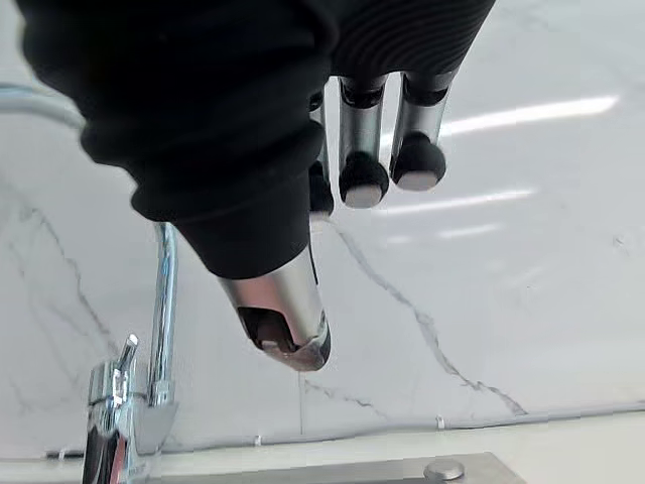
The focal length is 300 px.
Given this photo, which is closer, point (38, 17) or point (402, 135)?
point (38, 17)

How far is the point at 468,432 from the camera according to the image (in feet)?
1.135

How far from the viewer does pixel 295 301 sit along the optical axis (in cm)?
6.8

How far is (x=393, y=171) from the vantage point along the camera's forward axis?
129 millimetres

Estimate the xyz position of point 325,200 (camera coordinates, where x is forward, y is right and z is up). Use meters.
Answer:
(0.117, 0.004, 0.021)

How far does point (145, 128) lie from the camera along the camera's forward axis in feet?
0.144

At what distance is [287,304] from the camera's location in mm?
67

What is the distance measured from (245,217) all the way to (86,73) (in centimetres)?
2.9

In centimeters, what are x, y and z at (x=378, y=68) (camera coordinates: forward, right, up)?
(6.7, 1.4, 4.1)

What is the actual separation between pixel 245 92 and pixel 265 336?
0.174 feet

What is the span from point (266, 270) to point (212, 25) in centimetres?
3.9

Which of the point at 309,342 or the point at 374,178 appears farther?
the point at 374,178

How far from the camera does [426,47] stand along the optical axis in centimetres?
6.3

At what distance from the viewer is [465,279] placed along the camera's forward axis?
0.337 metres

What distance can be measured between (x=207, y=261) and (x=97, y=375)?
0.293 metres

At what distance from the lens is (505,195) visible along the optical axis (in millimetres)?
333

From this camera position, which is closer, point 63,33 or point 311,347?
point 63,33

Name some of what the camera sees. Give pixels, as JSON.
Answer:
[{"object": "round knob", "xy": [443, 470]}, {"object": "chrome tap", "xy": [161, 293]}]
